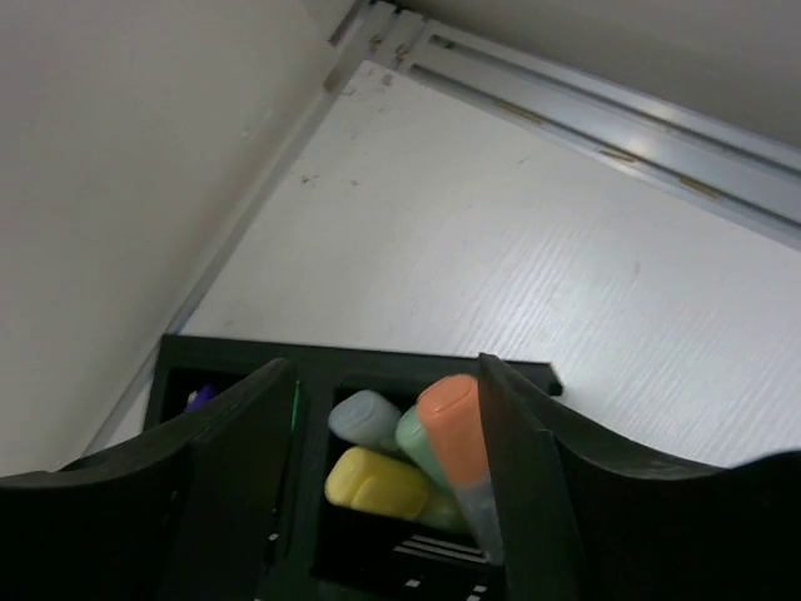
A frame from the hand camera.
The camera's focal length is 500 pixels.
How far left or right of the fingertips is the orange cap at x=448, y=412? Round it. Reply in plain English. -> Around 2 centimetres to the right.
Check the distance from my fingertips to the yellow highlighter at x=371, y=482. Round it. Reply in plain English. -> Roughly 7 centimetres.
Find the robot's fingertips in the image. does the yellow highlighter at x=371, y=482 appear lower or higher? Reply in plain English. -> In the image, the yellow highlighter at x=371, y=482 appears lower than the robot's fingertips.
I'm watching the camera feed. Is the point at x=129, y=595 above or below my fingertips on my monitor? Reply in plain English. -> The point at x=129, y=595 appears below the fingertips in the photo.
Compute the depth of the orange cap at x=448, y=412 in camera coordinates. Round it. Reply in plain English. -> 17 centimetres or so.
